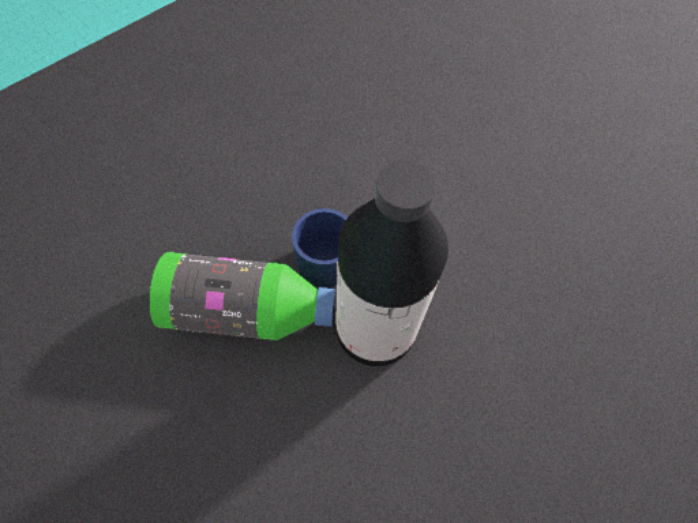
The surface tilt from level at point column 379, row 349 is 90 degrees.
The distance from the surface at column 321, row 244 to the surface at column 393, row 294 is 18.5 cm.
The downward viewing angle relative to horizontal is 62 degrees.
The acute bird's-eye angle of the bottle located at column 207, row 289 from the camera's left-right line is 6 degrees.
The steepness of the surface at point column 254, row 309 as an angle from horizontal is 38 degrees.
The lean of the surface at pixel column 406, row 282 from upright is 27 degrees.
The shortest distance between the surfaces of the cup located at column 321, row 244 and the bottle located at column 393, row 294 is 1.5 cm.
